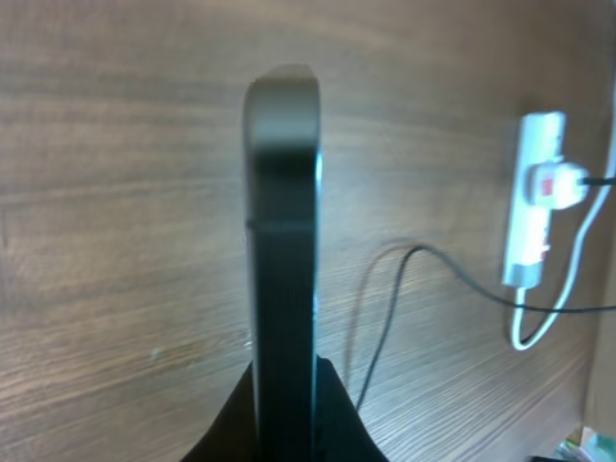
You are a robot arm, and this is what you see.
- I'm trying to figure out how much farther back the point at (x=379, y=433) is than the point at (x=261, y=98). Any idea, in inches? Leave out the unit.
= 13.3
- How far is the point at (x=516, y=256) from where the picture was taken, in inches? Leave out the unit.
= 19.5
- Give the range difference of the point at (x=567, y=429) relative to the point at (x=557, y=107). In inches, please. Leave out the unit.
= 9.6
- Next: the point at (x=379, y=299) or the point at (x=159, y=343), which is closer to the camera?
= point at (x=159, y=343)
- Please estimate how far the point at (x=379, y=433) lies from the point at (x=567, y=429). In inches, please. Leave out the unit.
= 23.1
